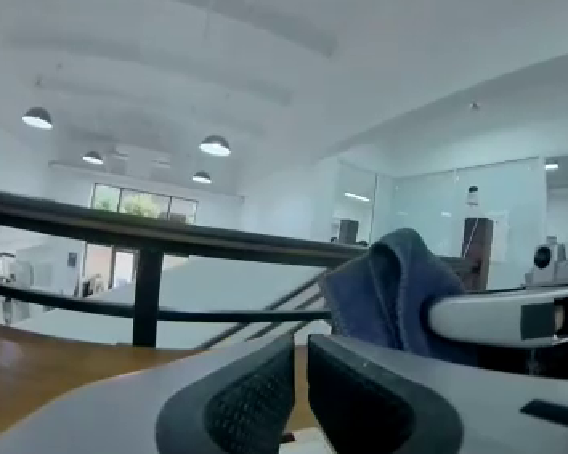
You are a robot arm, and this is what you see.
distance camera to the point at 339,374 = 3.1 inches
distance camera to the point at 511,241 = 116.9 inches
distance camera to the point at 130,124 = 226.2 inches
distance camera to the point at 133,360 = 17.2 inches
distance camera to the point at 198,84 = 180.7 inches
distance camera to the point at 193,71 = 166.7 inches
